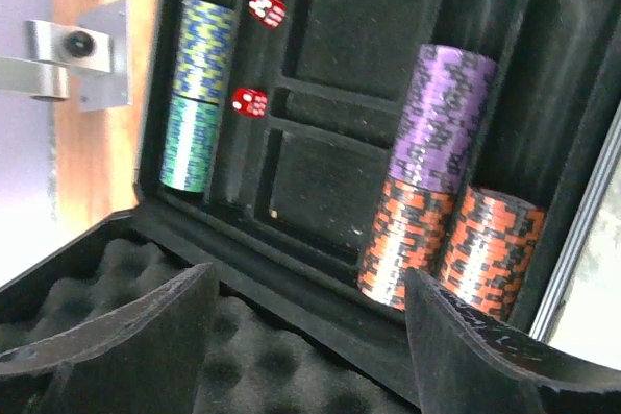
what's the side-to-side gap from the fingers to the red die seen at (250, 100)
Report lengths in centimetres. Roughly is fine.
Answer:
5 centimetres to the left
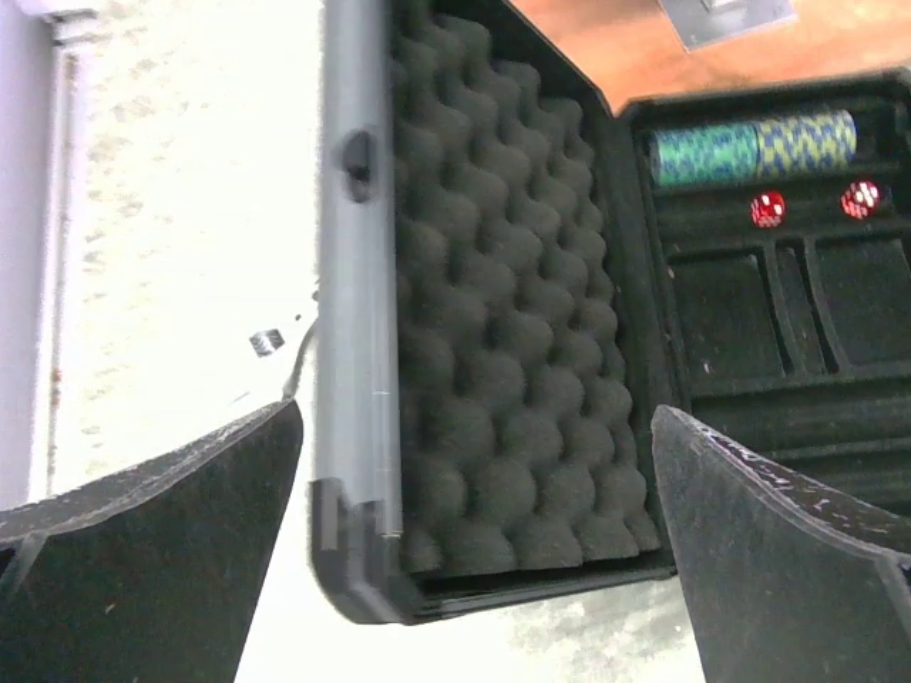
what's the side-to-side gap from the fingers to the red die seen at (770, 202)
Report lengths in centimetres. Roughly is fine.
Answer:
20 centimetres to the right
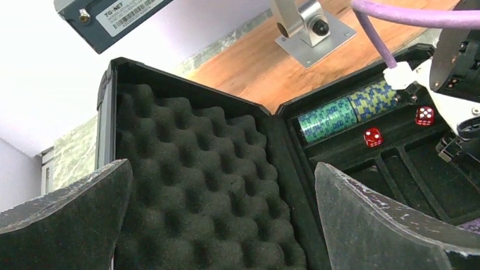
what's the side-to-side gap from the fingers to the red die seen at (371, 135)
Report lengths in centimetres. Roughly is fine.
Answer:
17 centimetres to the right
